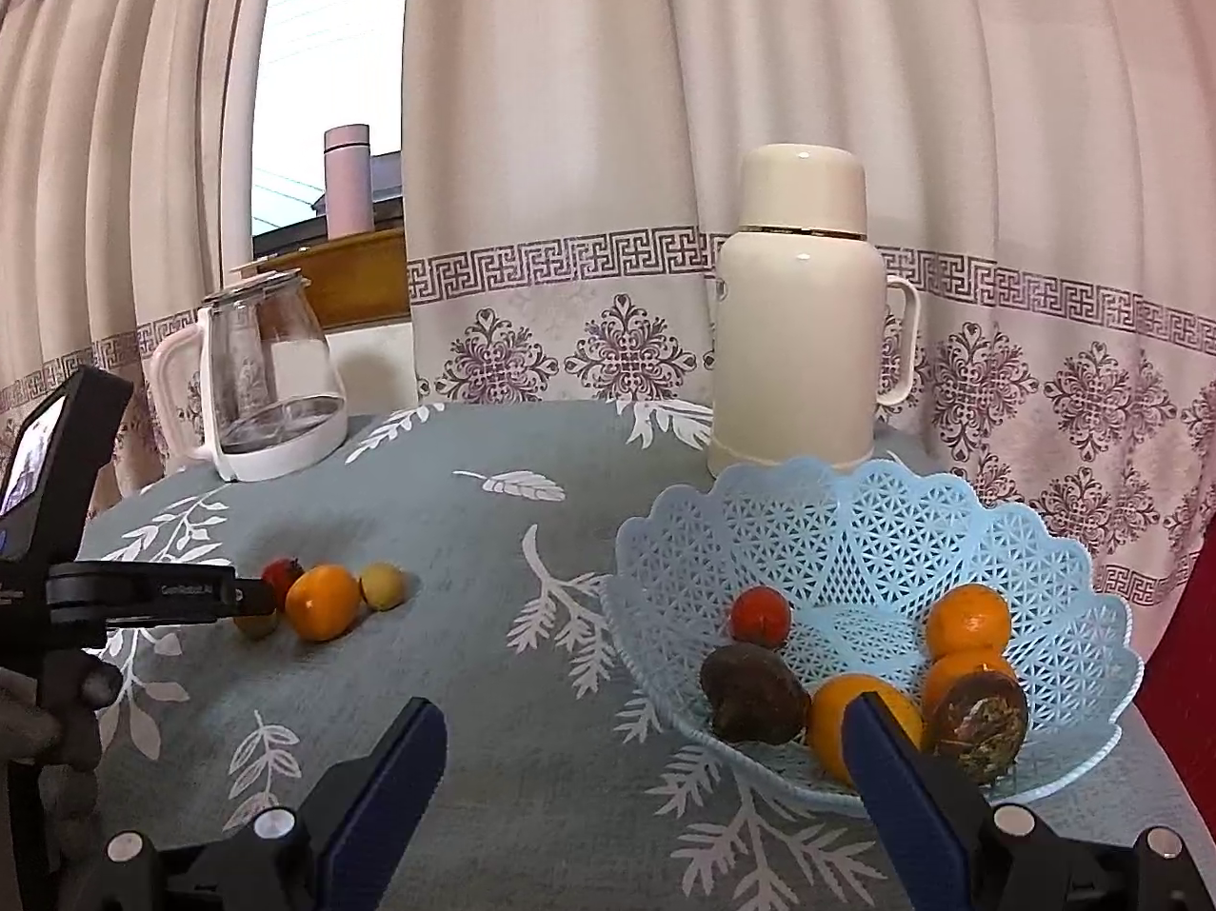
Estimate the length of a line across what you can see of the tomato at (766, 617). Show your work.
Actual size ≈ 2.7 cm
Opposite edges: (732, 608), (791, 624)
Apparent size = √((791 - 732)² + (624 - 608)²) = 61 px
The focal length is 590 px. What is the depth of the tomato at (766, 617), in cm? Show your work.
Distance from the camera = focal length · actual size / apparent size = 590 · 2.7 / 61 = 26.1 cm
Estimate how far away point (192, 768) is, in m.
0.180
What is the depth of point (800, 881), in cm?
15.4
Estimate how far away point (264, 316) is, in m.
0.431
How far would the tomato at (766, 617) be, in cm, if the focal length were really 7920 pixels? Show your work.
Distance from the camera = focal length · actual size / apparent size = 7920 · 2.7 / 61 = 350.6 cm
